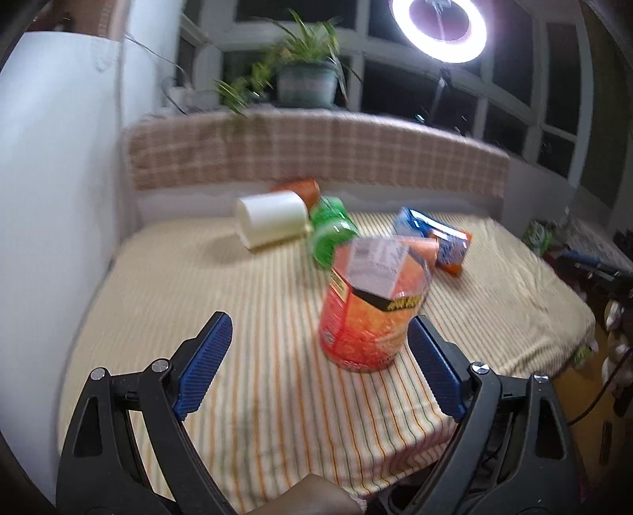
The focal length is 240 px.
**Question:** What is the true 3D distance from the spot at pixel x=215, y=158 to the spot at pixel x=285, y=420? Reply in plain English.
**Answer:** Taking depth into account, the spot at pixel x=215, y=158 and the spot at pixel x=285, y=420 are 16.2 inches apart.

**Question:** What distance is the spot at pixel x=215, y=158 from the camera at? Reply in plain English.
**Answer:** From the lens, the spot at pixel x=215, y=158 is about 15.4 inches away.

**Question:** Need to know the nearer one: the spot at pixel x=218, y=328 or the spot at pixel x=395, y=370. Reply in plain English.
**Answer:** Of the two, the spot at pixel x=218, y=328 and the spot at pixel x=395, y=370, the one nearest the camera is the spot at pixel x=218, y=328.

**Question:** Say the depth of the spot at pixel x=285, y=420. Reply in plain English.
**Answer:** The camera is separated from the spot at pixel x=285, y=420 by 6.1 inches.

**Question:** Let me know the depth of the spot at pixel x=287, y=136. Reply in plain English.
**Answer:** By my estimate, the spot at pixel x=287, y=136 is 15.6 inches from the camera.

